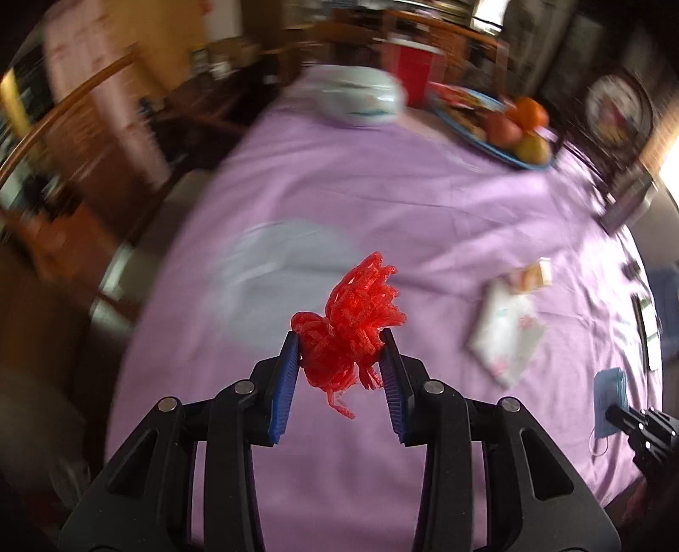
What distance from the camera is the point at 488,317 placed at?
0.23 m

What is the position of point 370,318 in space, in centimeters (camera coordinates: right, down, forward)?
(1.5, 2.3, 12.7)

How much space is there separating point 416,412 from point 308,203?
0.27m

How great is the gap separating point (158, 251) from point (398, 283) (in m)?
0.59

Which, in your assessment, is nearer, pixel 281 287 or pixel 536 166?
pixel 281 287

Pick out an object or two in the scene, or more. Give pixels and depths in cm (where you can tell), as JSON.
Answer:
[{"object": "purple tabletop", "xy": [381, 190], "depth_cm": 31.5}, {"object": "red foam fruit net", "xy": [350, 327]}]

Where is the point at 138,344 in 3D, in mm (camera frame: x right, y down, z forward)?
(-200, 72, 195)

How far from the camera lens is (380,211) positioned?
298mm

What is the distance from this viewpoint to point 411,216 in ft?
0.98

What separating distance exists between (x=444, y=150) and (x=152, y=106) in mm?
1703

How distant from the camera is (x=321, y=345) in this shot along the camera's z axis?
0.12 metres

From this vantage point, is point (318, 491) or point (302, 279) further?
point (302, 279)

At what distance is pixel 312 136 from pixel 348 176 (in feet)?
0.35

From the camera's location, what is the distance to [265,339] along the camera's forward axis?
0.22 m

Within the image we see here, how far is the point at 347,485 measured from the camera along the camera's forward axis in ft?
0.53

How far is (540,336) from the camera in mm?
225

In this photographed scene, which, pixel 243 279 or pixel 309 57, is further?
pixel 309 57

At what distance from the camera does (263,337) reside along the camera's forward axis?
0.22m
